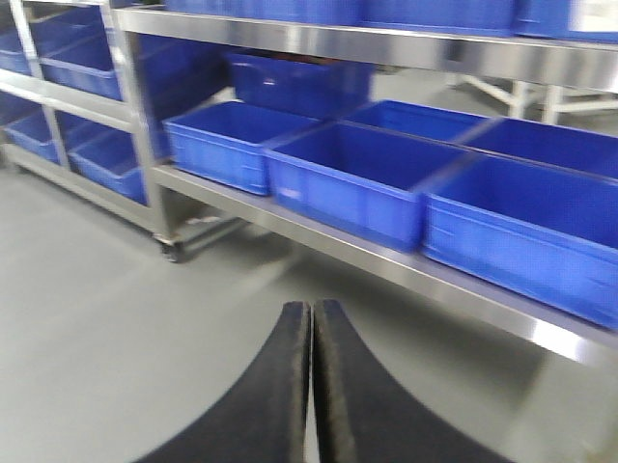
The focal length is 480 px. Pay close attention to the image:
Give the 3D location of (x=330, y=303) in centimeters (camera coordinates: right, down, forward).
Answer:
(0.5, 2.1, 11.5)

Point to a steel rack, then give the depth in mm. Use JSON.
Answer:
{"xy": [319, 43], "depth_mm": 994}

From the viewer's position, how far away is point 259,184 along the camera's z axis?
1.405 metres

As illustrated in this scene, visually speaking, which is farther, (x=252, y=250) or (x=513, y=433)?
(x=252, y=250)

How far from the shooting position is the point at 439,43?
82.7cm

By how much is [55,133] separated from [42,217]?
378mm

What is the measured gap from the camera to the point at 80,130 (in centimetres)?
215.7

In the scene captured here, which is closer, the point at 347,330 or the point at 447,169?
the point at 347,330

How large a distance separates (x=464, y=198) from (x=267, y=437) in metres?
1.191

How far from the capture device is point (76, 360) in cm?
137.6

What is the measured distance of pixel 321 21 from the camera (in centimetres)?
103.2

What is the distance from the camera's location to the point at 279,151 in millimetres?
1341

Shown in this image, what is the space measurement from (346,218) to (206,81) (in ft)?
3.033

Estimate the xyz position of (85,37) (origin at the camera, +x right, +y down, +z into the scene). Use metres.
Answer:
(-0.919, -0.738, 1.979)

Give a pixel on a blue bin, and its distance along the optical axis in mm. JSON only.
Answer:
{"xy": [352, 177], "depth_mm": 1133}

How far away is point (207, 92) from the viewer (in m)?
1.822

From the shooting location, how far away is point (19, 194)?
2.358 meters

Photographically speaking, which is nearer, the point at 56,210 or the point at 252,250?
the point at 252,250

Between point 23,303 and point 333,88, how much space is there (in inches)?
49.51
